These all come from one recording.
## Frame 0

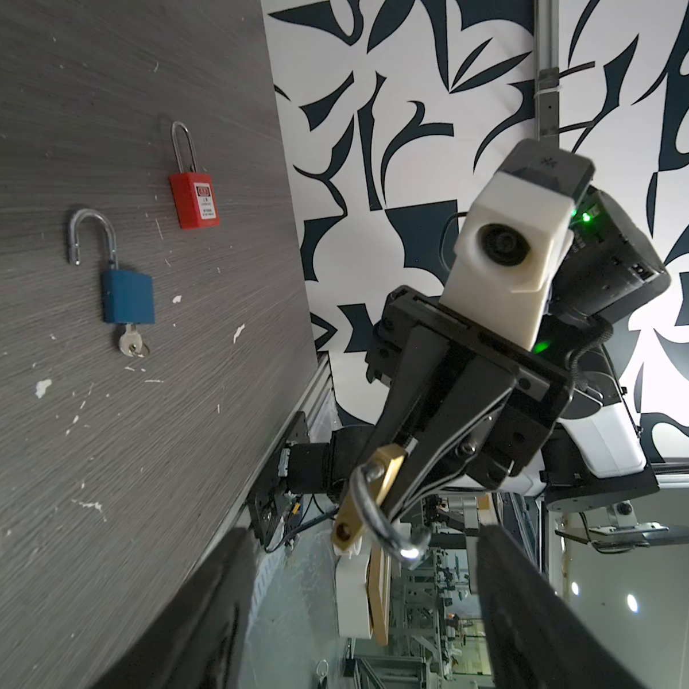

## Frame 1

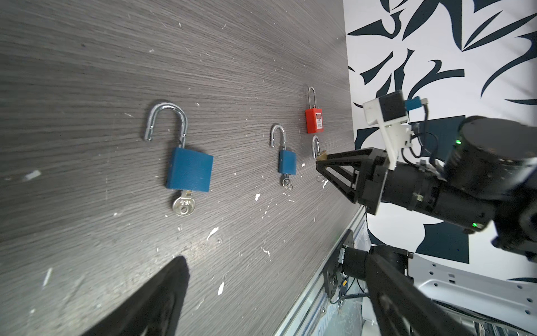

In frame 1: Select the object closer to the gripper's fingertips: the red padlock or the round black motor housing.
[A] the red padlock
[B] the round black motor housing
[B]

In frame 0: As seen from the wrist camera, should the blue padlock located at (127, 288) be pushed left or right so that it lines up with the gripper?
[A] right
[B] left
[A]

